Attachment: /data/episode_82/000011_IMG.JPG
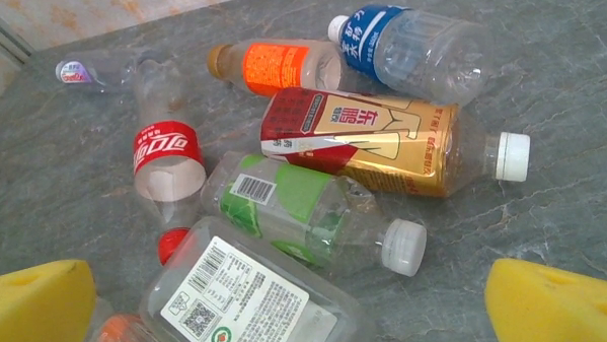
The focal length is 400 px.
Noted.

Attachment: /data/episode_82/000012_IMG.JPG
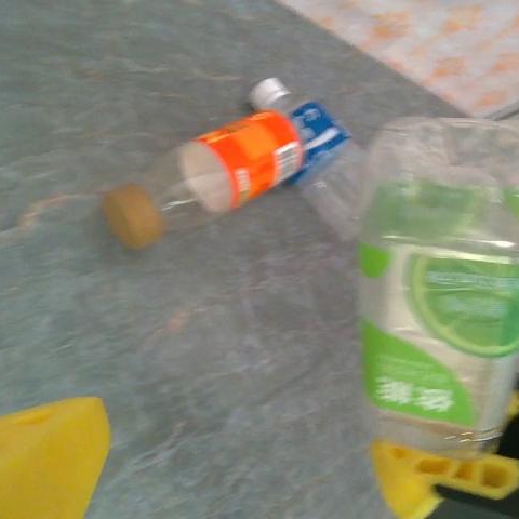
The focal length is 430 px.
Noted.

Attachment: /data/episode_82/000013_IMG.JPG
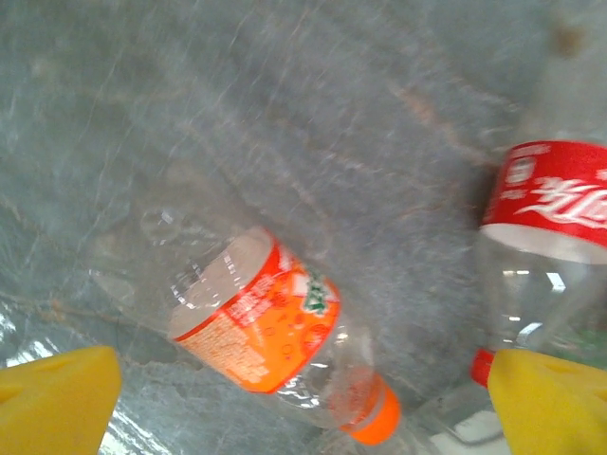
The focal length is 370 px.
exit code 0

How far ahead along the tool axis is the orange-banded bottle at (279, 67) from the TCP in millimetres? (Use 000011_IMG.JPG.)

Roughly 272 millimetres.

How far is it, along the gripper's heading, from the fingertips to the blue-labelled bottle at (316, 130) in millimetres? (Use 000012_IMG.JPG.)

About 306 millimetres along the axis.

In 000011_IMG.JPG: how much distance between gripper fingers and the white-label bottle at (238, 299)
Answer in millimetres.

Around 169 millimetres, I'd say.

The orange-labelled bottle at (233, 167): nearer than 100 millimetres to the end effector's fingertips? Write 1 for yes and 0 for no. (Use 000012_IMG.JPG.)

0

